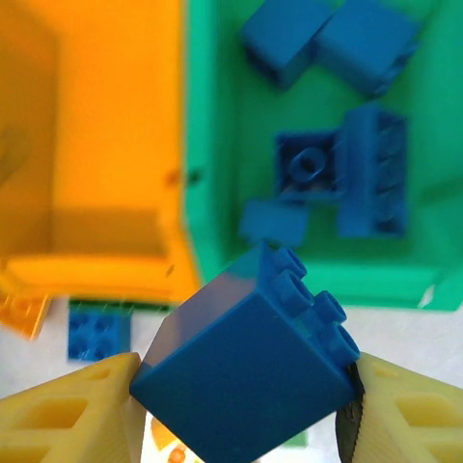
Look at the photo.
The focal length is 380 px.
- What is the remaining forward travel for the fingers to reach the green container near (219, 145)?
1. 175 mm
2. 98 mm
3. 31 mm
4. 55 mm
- 2
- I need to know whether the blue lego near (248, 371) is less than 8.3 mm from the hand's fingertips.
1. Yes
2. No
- 2
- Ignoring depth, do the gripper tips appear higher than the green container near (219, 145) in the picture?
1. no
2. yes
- 1
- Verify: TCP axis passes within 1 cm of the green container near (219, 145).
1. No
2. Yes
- 1
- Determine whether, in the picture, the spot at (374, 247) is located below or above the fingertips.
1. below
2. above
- 2
